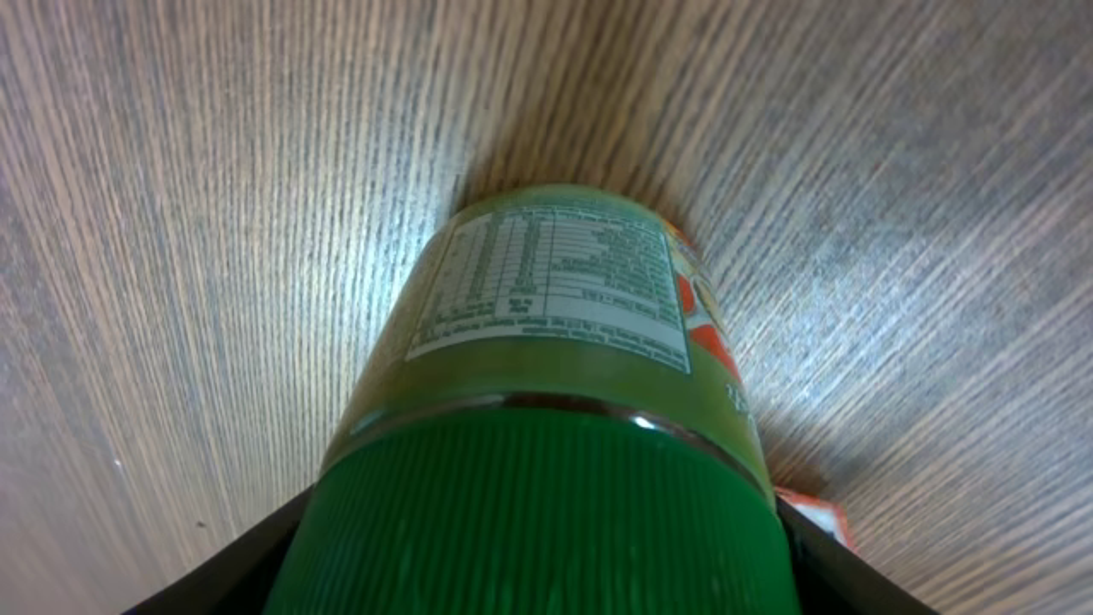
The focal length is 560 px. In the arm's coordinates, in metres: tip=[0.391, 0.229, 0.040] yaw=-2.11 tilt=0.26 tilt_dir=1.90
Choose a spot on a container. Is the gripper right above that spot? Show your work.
Container: pixel (543, 486)
Spot straight below the gripper: (577, 330)
Gap right in the image: about 0.003 m
Gap up in the image: about 0.037 m, ignoring height (the point only appears below the landing spot because of the viewpoint)
Image right, in the arm's axes = (cos(yaw), sin(yaw)) = (cos(-2.11), sin(-2.11)) = (-0.513, -0.858)
Image up, in the arm's axes = (-sin(yaw), cos(yaw)) = (0.858, -0.513)
Move = gap right * image right + gap up * image up = 0.003 * (-0.513, -0.858) + 0.037 * (0.858, -0.513) = (0.030, -0.022) m
Target = tip + move = (0.391, 0.229) + (0.030, -0.022) = (0.421, 0.207) m
Length of the move = sqrt(0.030^2 + (-0.022)^2) = 0.037 m
Lined up (within 0.02 m)? 0.037 >= 0.02, so no
